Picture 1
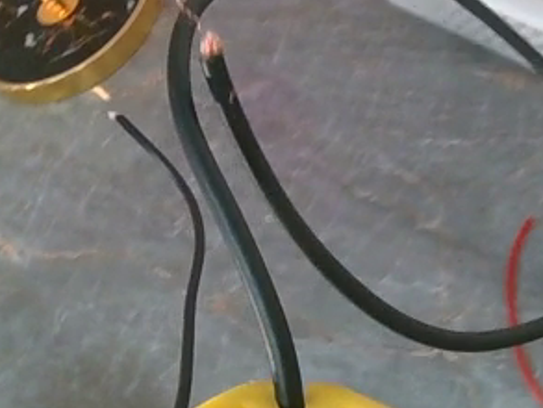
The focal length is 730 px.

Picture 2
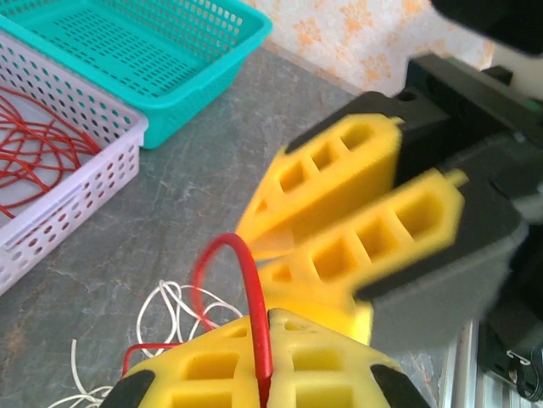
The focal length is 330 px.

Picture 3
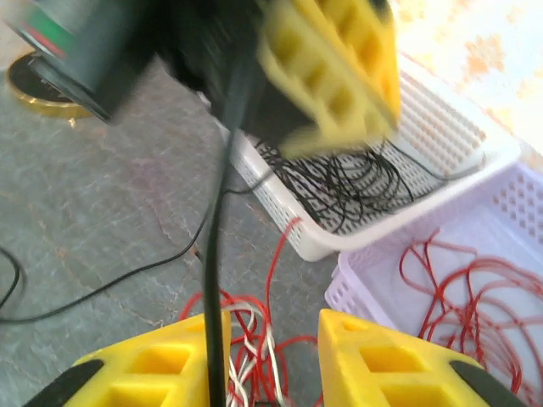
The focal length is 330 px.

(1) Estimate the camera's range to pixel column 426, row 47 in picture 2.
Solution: Estimated at 544 mm.
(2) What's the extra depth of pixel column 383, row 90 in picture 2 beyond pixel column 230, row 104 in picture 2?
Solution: My estimate is 132 mm.
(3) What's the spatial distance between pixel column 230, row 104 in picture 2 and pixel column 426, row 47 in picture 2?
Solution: 338 mm or so.
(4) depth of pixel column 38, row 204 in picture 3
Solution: Looks like 352 mm.
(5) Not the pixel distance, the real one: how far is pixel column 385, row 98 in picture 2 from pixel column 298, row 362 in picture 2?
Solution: Around 88 mm, point to point.
